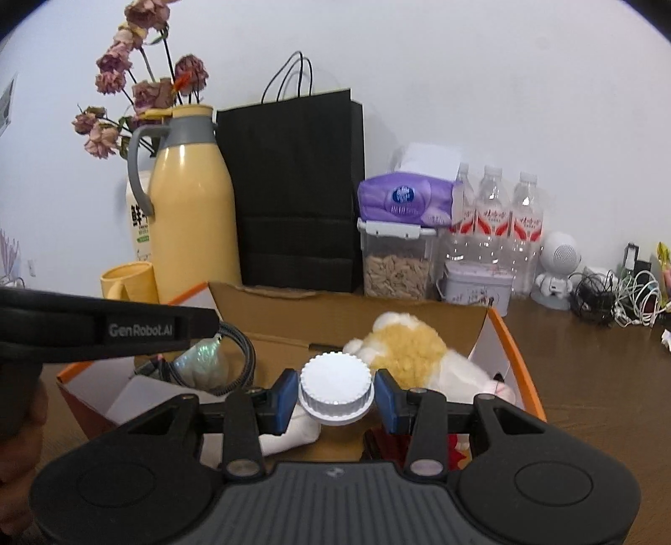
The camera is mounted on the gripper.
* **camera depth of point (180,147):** 347 mm.
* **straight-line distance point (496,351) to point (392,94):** 466 mm.
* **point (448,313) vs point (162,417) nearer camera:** Point (162,417).
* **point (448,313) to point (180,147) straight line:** 396 mm.
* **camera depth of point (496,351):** 240 mm.
